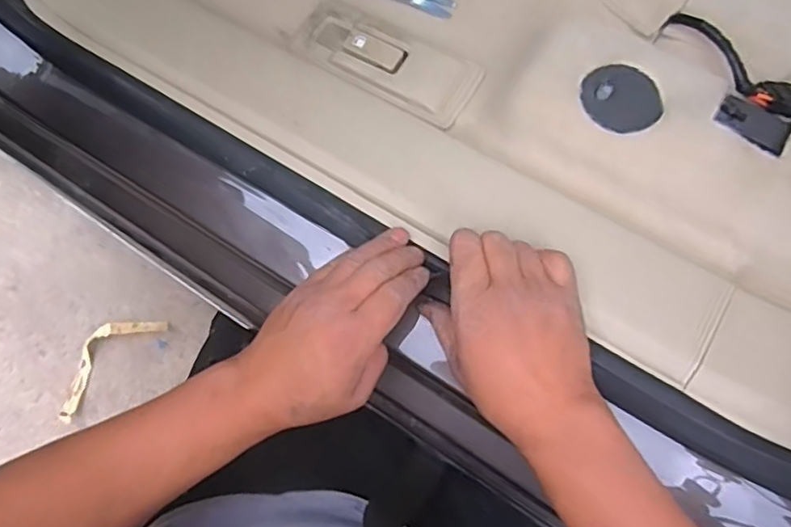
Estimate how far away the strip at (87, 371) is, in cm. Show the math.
Opposite edges: (60, 420), (165, 321)
True size ≈ 21.1 cm
Apparent size = √((165 - 60)² + (420 - 321)²) = 144 px
Focal length ≈ 600 px
Distance = focal length · true size / apparent size = 600 · 21.1 / 144 = 87.9 cm
